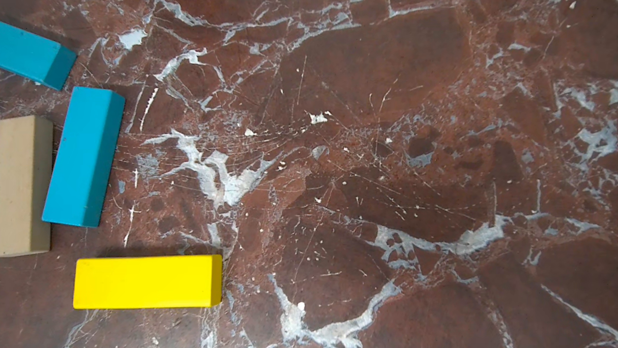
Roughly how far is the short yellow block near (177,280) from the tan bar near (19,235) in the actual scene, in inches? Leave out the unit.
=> 4.6
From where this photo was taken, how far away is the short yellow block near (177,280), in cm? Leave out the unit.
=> 21.1
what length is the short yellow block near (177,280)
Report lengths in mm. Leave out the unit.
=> 95
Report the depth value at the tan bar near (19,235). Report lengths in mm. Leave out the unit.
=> 223
